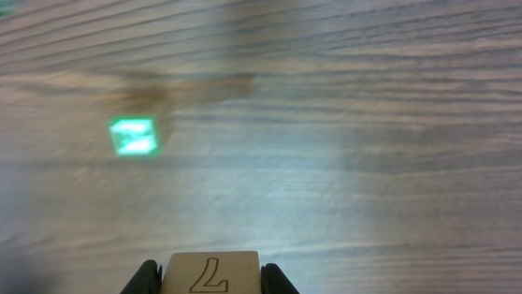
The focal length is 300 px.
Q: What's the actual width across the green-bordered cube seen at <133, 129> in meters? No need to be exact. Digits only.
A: 0.03
